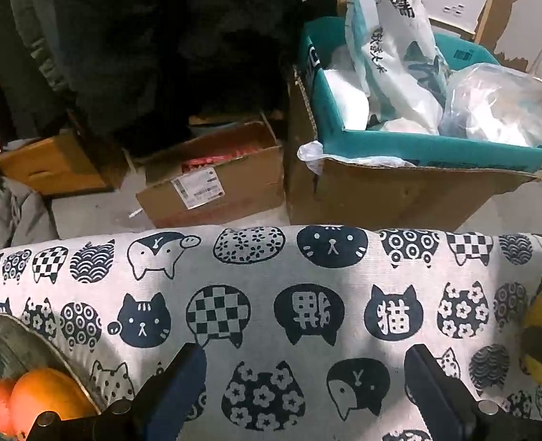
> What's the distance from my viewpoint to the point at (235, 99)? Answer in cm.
roughly 55.4 centimetres
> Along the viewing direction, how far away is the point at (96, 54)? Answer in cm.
roughly 24.6 centimetres
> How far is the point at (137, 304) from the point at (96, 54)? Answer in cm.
roughly 27.7 centimetres
